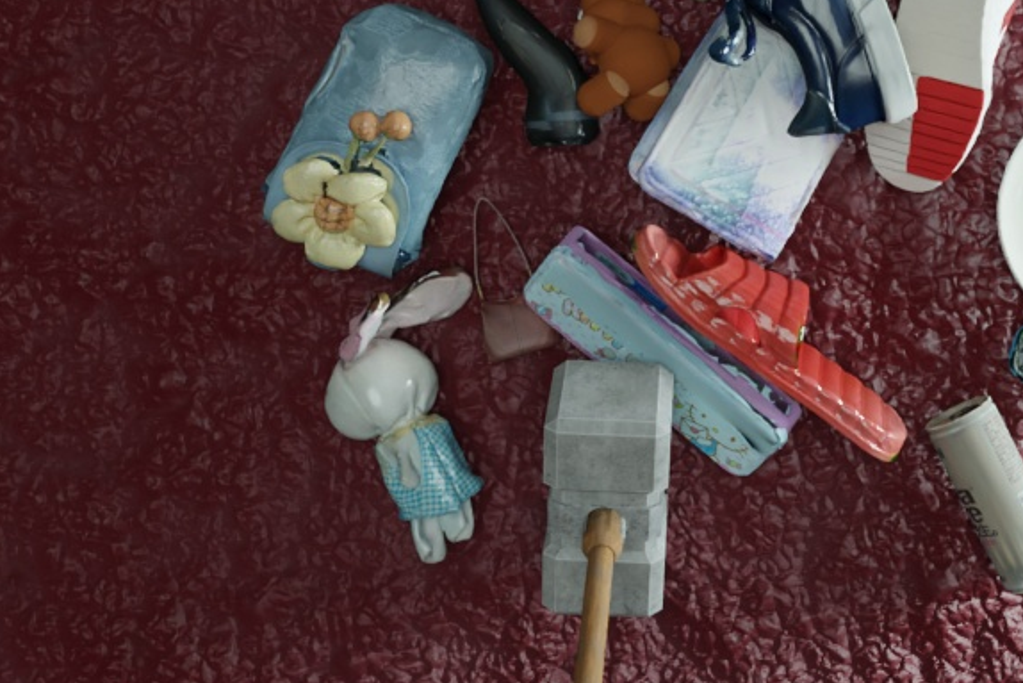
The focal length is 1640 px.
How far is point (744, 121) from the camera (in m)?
1.161
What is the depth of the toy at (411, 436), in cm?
117.1
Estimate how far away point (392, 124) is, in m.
1.096
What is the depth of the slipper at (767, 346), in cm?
116.8
